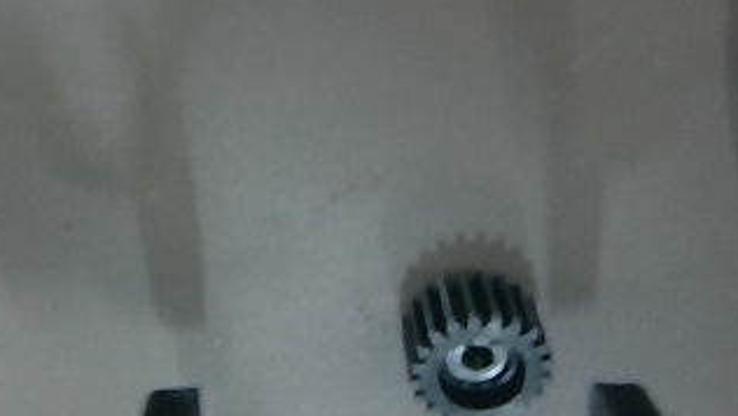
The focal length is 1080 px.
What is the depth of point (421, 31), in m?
0.151
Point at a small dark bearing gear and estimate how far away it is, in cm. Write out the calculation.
Location: (472, 330)
Edge pixels: (410, 369), (537, 323)
Span in the image = √((537 - 410)² + (369 - 323)²) = 135 px
True span ≈ 2.0 cm
Distance = focal length × true span / span in the image = 1080 × 2.0 / 135 = 16.0 cm
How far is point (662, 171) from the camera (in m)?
0.162
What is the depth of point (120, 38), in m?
0.151
